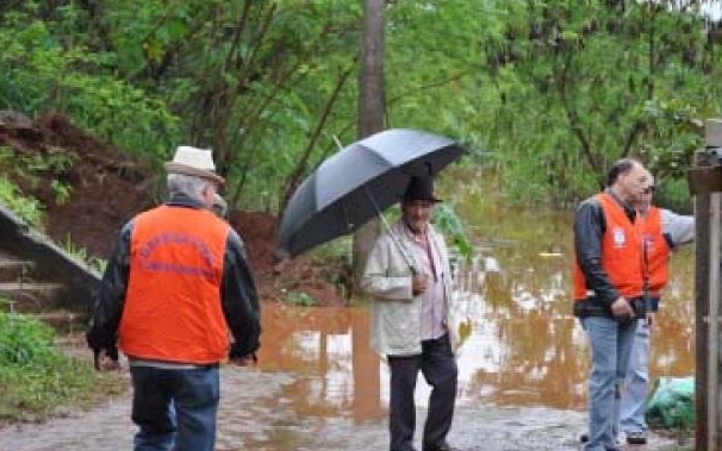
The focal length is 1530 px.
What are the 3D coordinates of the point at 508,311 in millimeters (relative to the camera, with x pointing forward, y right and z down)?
(19423, 1875, 1093)

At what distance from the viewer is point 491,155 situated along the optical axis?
36495mm

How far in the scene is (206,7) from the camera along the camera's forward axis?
64.5ft

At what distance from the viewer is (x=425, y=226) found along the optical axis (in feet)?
30.7

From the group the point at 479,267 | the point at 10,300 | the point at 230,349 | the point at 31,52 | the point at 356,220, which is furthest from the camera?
the point at 479,267

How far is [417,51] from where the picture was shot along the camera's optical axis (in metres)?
19.6

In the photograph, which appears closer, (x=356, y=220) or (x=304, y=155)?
(x=356, y=220)

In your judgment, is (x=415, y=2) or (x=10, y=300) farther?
(x=415, y=2)

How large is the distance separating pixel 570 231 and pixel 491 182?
18.9 meters

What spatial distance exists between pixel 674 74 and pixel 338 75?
8901mm

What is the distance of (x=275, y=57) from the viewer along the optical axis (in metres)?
19.9

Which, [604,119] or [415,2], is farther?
[604,119]

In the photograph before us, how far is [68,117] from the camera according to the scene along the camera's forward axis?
18.9 meters

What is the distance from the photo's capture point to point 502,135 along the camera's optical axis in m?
29.4

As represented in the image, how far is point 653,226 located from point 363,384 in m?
4.01

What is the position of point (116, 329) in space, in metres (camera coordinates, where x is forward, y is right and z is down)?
(6.75, -1.08, 0.46)

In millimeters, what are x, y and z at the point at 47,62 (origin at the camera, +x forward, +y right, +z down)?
(18559, -3778, -1964)

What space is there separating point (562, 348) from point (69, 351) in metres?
5.73

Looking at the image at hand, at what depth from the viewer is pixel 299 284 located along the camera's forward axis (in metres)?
18.0

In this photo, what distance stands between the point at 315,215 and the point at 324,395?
3.84m

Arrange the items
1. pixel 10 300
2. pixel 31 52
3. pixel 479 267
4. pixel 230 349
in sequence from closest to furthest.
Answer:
pixel 230 349 → pixel 10 300 → pixel 31 52 → pixel 479 267

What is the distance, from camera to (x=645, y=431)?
10.8 meters

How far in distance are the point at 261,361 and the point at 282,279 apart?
4.22 m
